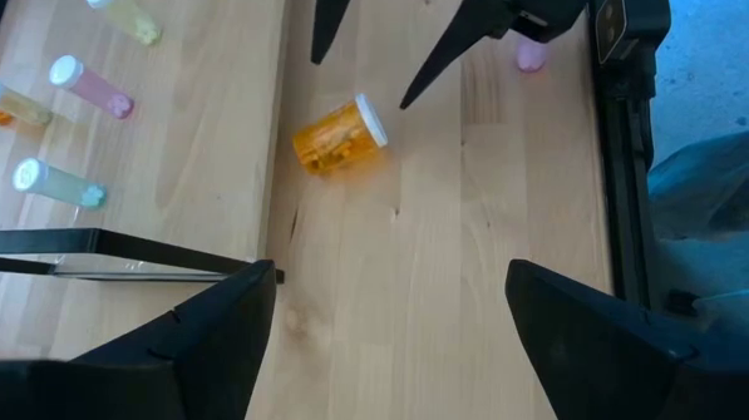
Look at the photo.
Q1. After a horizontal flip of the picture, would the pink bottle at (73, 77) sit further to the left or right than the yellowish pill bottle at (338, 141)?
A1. right

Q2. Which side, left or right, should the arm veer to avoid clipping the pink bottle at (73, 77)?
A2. right

